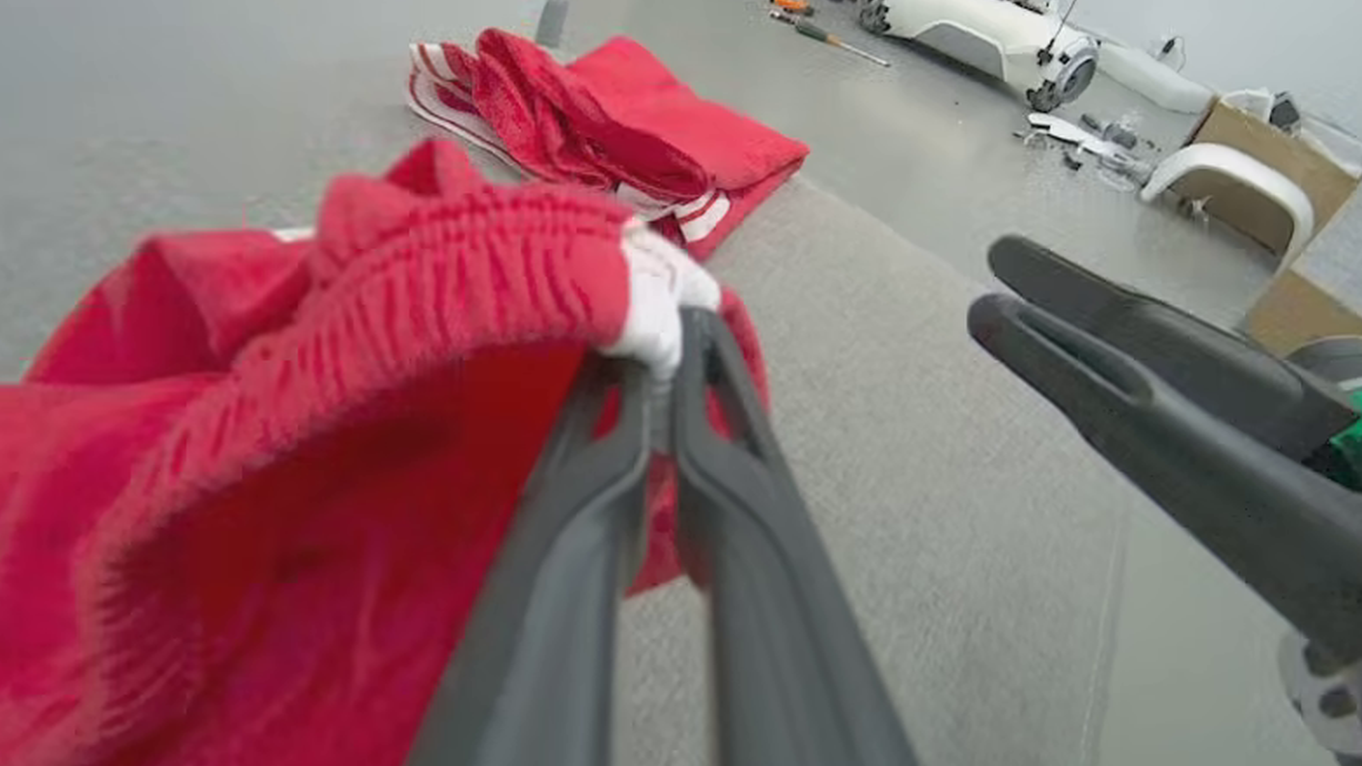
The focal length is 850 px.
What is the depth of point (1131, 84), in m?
2.685
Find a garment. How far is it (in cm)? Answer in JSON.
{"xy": [598, 124], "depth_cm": 41.6}
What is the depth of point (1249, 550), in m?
0.132
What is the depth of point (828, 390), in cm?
37.3
